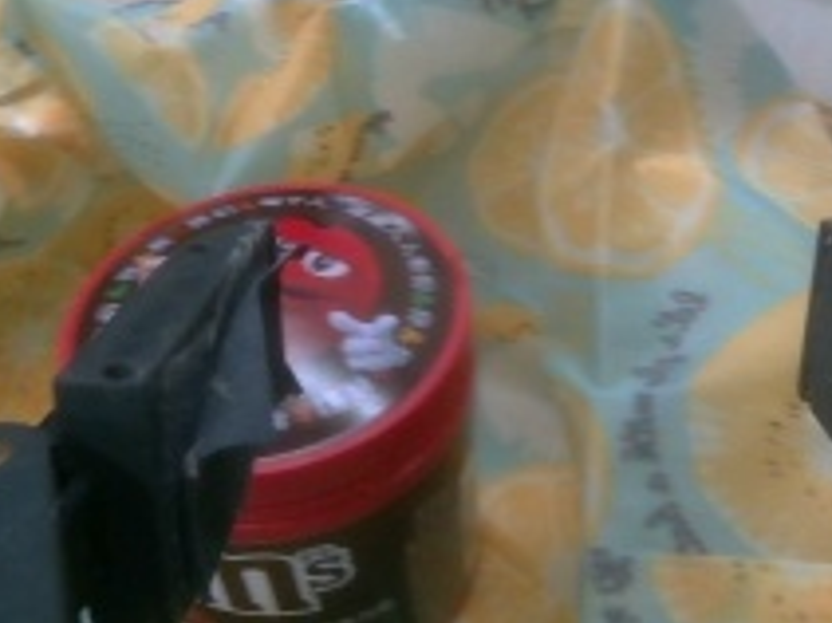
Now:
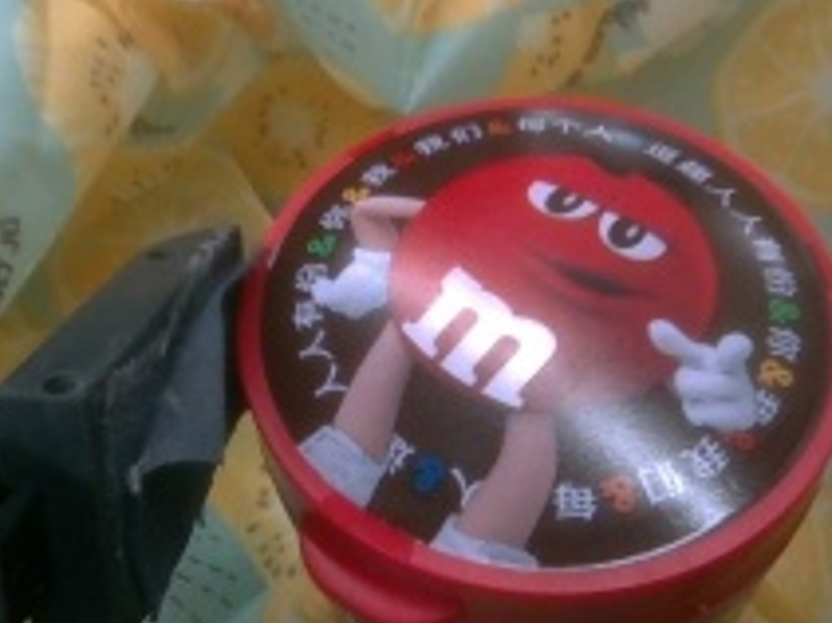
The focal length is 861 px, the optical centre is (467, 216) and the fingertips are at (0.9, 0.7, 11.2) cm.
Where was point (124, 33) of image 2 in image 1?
out of view
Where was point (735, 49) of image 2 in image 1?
[479, 144]
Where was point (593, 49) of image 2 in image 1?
[356, 152]
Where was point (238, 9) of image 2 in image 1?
[70, 144]
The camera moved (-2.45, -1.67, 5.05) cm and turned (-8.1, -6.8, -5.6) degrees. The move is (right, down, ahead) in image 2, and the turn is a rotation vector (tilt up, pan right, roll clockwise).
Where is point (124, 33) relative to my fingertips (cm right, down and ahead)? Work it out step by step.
Match in image 1: out of view, so can't triangulate
Depth ≈ 15.2 cm
Right of the camera = (x - centre x) · depth / focal length = (124 - 467) · 15.2 / 861 = -6.1 cm
Down from the camera = (y - centre y) · depth / focal length = (33 - 216) · 15.2 / 861 = -3.2 cm
From the fingertips = (right, down, depth) - fingertips = (-6.1, -3.2, 15.2) - (0.9, 0.7, 11.2) = (-7.0, -3.9, 4.0) cm
Between the fingers? no
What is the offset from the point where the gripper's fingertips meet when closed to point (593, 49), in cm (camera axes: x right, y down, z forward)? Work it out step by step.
Match in image 1: (356, 152)
Lens distortion: small
Without the rotation = (356, 152) rotated by (8.1, 6.8, 5.6) degrees = (470, 23)
Parallax in x = 470 - 593 = -123 px
Pixels from centre = 470 - 467 = 3 px
Depth = (focal length · move right - pixels from centre · move ahead) / parallax = (861 · (-2.45) - 3 · 5.05) / (-123) = (-2109.45 - 15.15) / (-123) = -2124.6 / (-123) = 17.3 cm
Right of the camera = (x - centre x) · depth / focal length = (593 - 467) · 17.3 / 861 = 2.5 cm
Down from the camera = (y - centre y) · depth / focal length = (49 - 216) · 17.3 / 861 = -3.4 cm
From the fingertips = (right, down, depth) - fingertips = (2.5, -3.4, 17.3) - (0.9, 0.7, 11.2) = (1.6, -4.1, 6.1) cm
Between the fingers? no
